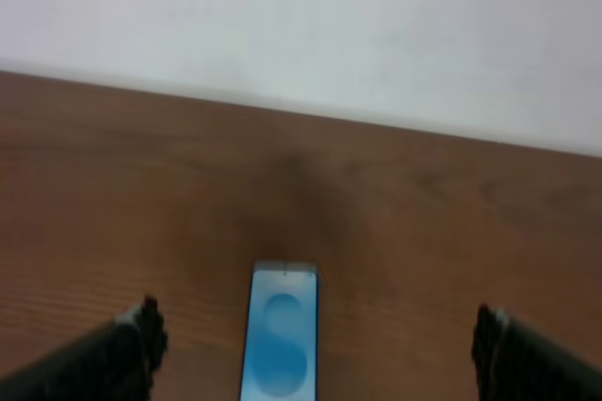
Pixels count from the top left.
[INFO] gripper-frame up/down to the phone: 22 cm down
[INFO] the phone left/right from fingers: 4 cm left
